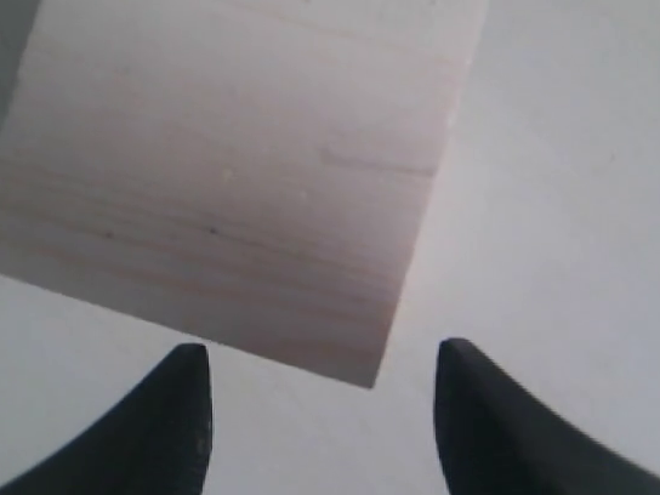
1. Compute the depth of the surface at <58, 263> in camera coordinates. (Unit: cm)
10.6 centimetres, roughly.
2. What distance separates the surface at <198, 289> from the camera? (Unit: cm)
About 10.5 centimetres.
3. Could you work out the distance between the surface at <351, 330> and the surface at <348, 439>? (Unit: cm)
Best guess: 9.0 centimetres.
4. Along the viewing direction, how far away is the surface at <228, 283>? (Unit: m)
Around 0.105 metres.
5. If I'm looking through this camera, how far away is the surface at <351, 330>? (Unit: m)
That's 0.105 metres.
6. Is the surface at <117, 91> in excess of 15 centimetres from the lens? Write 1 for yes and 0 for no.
0
